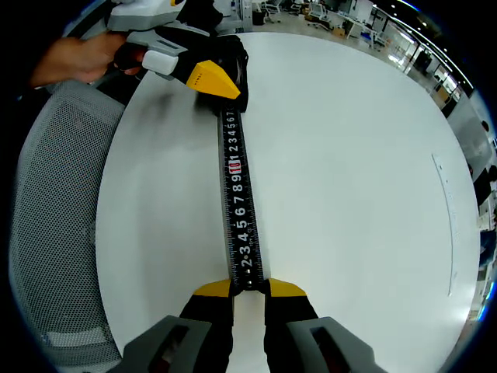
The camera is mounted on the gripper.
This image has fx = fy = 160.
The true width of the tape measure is 2.2 cm.
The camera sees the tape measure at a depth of 11.6 cm.
